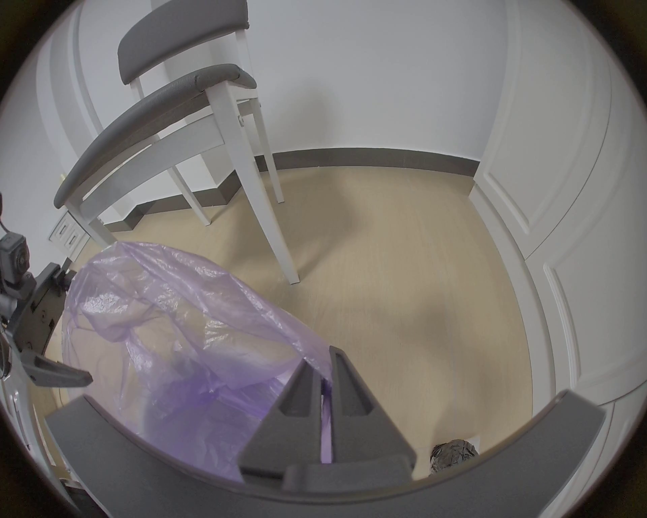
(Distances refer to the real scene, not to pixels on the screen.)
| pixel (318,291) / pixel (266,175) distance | 27.5 inches. |
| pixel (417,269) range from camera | 17.0 inches. |
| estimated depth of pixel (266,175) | 32.2 inches. |
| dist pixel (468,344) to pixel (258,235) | 26.5 inches. |
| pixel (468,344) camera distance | 11.9 inches. |
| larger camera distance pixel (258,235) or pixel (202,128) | Pixel (258,235). |
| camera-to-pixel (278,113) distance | 23.9 inches. |
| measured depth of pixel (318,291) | 16.8 inches. |
